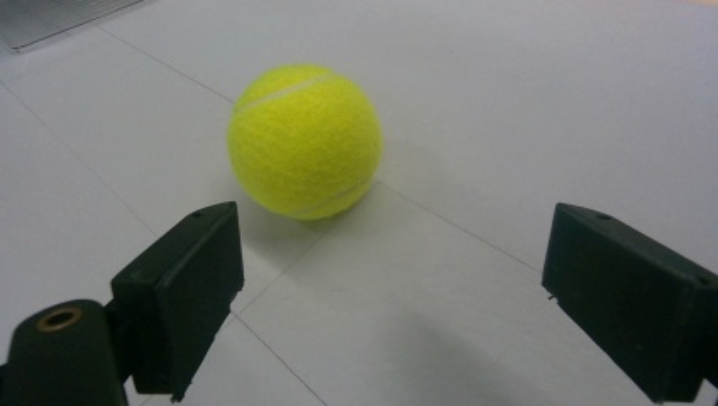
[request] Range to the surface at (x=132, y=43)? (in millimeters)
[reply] The depth of the surface at (x=132, y=43) is 318 mm.
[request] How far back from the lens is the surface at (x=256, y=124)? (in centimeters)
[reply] The camera sees the surface at (x=256, y=124) at a depth of 13.6 cm.
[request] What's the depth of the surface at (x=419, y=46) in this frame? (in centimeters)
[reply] The surface at (x=419, y=46) sits 27.9 cm from the camera.
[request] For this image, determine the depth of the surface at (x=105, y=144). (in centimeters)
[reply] The surface at (x=105, y=144) is at a depth of 22.9 cm.
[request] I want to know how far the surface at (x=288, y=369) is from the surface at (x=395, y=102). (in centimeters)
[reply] Measured in 3D, the distance from the surface at (x=288, y=369) to the surface at (x=395, y=102) is 16.8 cm.
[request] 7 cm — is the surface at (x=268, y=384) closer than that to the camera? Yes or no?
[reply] No
